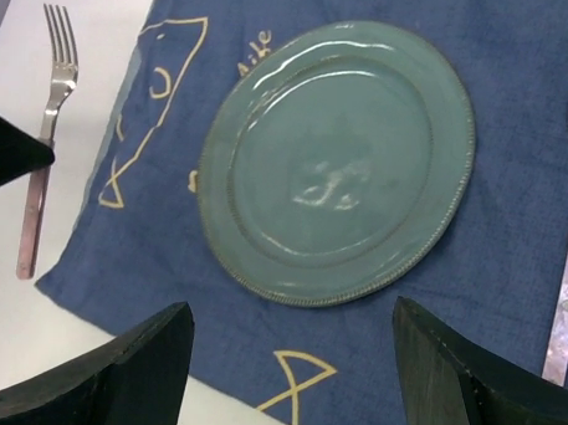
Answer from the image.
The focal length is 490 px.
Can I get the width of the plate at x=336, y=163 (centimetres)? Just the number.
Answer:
21.7
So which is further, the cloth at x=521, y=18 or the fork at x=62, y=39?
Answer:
fork
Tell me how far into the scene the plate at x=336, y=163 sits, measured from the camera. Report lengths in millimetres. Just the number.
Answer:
363
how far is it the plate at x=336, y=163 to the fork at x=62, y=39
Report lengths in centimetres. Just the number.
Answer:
24.4
